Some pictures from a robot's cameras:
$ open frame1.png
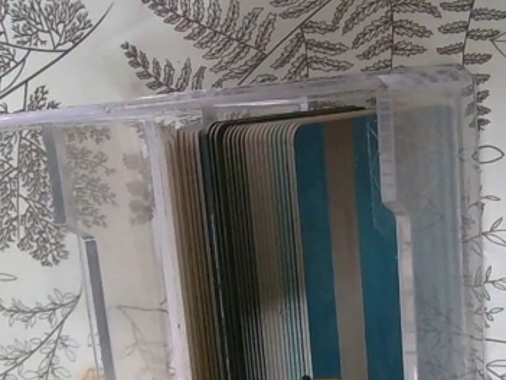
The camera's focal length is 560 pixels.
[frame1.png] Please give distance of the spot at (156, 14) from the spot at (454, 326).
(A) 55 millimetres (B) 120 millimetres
B
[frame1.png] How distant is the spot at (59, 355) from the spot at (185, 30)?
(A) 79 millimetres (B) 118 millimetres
B
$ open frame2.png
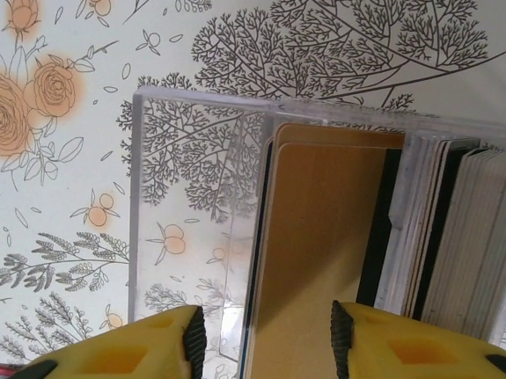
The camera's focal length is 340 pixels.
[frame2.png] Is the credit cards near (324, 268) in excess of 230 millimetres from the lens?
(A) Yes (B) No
B
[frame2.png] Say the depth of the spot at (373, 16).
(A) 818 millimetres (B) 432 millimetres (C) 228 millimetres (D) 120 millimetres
D
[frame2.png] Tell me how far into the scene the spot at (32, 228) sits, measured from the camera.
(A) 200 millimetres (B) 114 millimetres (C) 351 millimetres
A
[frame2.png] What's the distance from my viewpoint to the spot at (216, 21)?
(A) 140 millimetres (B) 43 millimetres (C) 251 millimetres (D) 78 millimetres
A
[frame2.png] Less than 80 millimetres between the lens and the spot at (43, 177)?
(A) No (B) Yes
A
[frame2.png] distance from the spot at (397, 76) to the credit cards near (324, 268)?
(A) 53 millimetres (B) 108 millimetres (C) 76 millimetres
C
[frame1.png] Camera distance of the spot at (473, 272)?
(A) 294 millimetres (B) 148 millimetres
B
